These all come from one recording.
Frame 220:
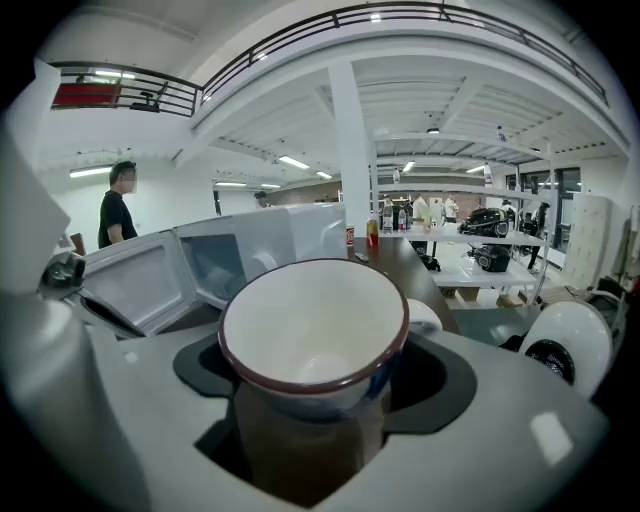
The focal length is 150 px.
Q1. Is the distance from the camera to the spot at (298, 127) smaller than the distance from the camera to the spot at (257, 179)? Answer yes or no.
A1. Yes

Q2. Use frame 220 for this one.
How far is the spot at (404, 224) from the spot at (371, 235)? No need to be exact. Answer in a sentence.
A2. They're about 0.6 m apart.

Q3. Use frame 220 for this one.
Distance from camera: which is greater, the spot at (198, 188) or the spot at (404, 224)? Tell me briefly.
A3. The spot at (198, 188), by depth.

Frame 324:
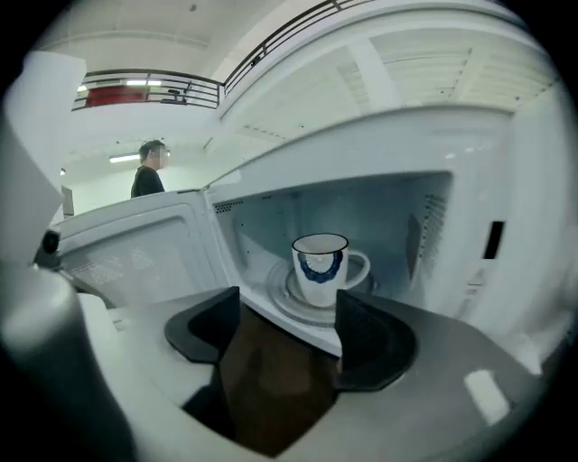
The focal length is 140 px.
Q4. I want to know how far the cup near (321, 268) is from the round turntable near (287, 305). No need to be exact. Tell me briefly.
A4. Straight line: 0.1 m.

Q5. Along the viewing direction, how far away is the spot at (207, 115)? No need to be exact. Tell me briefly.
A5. Roughly 1.8 m from the viewpoint.

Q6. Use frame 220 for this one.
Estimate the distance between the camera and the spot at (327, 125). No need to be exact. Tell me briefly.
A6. Estimated at 2.3 m.

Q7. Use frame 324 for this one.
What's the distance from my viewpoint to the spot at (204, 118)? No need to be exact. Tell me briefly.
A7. 1.8 m, roughly.

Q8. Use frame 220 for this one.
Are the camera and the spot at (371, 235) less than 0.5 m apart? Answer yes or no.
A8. No

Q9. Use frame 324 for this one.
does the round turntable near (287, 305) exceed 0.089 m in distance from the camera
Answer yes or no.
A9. Yes

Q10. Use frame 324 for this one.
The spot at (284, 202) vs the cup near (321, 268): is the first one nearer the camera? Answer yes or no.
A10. No

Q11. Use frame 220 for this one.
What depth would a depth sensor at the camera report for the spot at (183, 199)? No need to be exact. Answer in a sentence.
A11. It's 2.6 m away.

